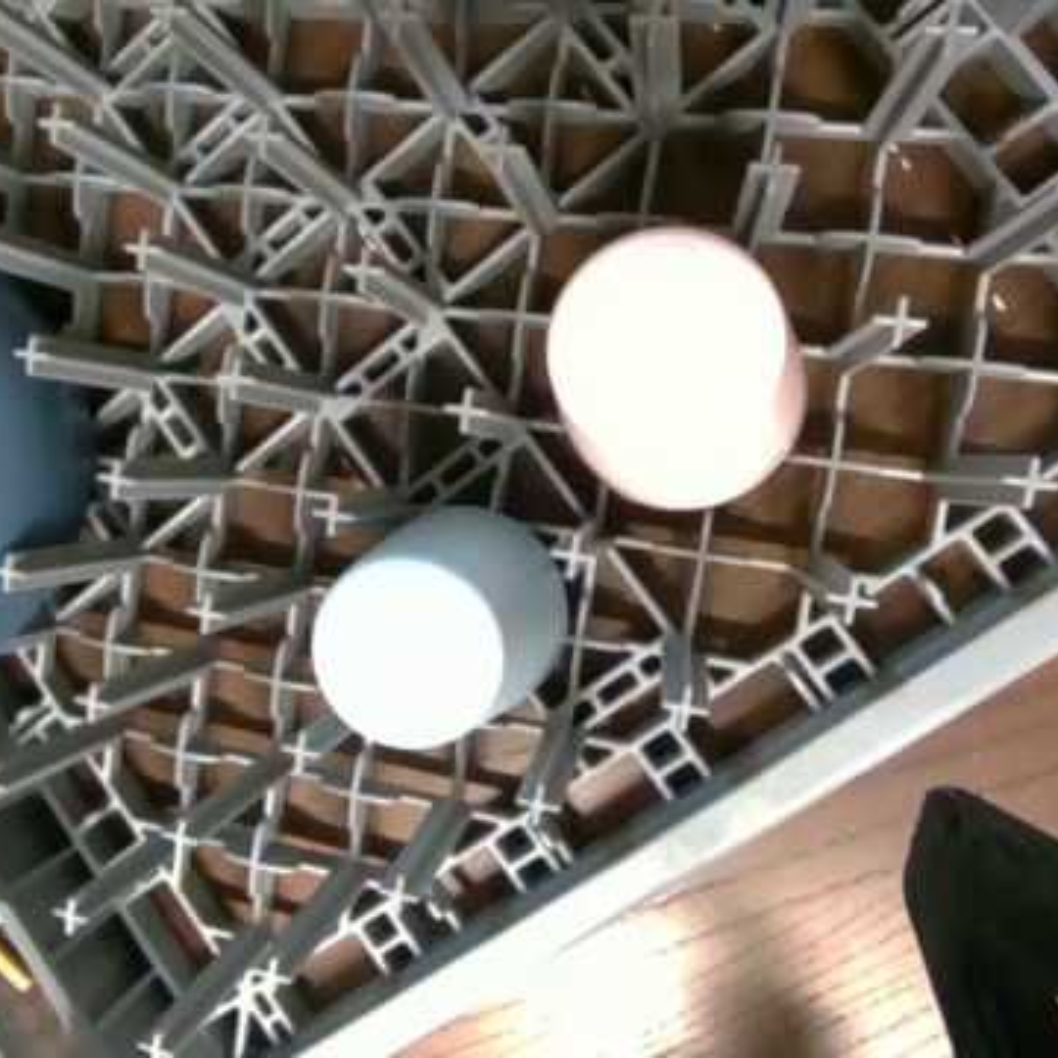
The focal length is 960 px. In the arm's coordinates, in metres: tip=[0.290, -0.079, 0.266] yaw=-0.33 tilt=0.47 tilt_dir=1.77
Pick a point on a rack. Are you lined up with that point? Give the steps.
Rack: at (371, 148)
Going straight down, the gripper lands at: (606, 600)
Error right in the image: about -0.090 m
Error up in the image: about 0.171 m
Image right, in the arm's axes = (cos(yaw), sin(yaw)) = (cos(-0.33), sin(-0.33)) = (0.946, -0.324)
Image up, in the arm's axes = (-sin(yaw), cos(yaw)) = (0.324, 0.946)
Move = error right * image right + error up * image up = -0.090 * (0.946, -0.324) + 0.171 * (0.324, 0.946) = (-0.030, 0.191) m
Target = tip + move = (0.290, -0.079) + (-0.030, 0.191) = (0.260, 0.112) m
Length of the move = sqrt((-0.030)^2 + 0.191^2) = 0.193 m
Lined up (within 0.02 m)? 0.193 >= 0.02, so no
